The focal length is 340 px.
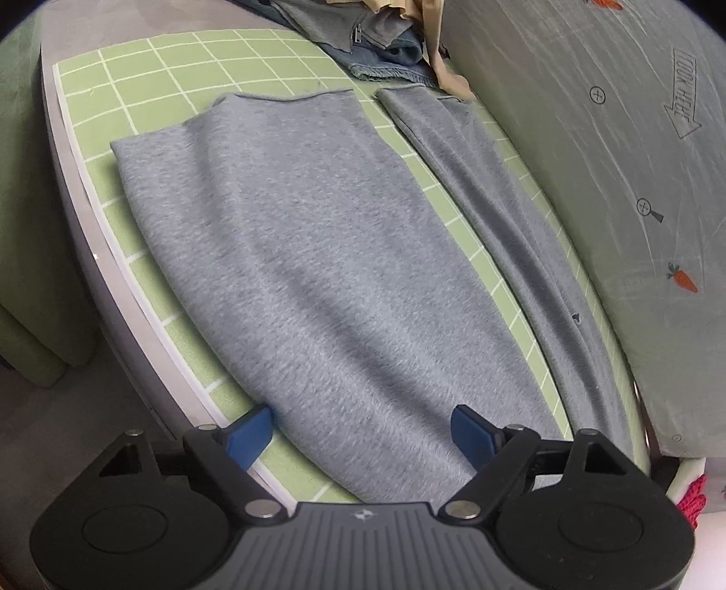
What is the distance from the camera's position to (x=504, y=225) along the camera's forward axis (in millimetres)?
326

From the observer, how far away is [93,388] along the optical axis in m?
0.60

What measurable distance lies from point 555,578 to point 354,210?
0.746 feet

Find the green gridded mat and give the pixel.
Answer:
[150, 63]

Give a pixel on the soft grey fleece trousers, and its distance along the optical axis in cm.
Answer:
(317, 272), 18.2 cm

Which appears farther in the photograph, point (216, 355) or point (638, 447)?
point (638, 447)

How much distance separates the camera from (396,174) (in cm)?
25.3

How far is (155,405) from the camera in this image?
14.1cm

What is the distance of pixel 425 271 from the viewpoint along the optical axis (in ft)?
0.81

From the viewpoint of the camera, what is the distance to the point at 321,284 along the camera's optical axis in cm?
18.1

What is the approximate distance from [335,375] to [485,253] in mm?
221

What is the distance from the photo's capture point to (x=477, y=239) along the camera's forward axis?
1.031 feet

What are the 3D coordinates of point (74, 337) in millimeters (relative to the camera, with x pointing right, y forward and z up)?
(-548, 466, -8)

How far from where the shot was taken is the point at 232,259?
0.500ft

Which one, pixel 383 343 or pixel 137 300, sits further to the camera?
pixel 383 343

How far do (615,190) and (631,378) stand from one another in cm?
42.1

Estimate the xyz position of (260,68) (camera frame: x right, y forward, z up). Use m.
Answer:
(-0.091, 0.218, 0.229)

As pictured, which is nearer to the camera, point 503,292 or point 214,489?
point 214,489

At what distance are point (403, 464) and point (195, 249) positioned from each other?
160 millimetres
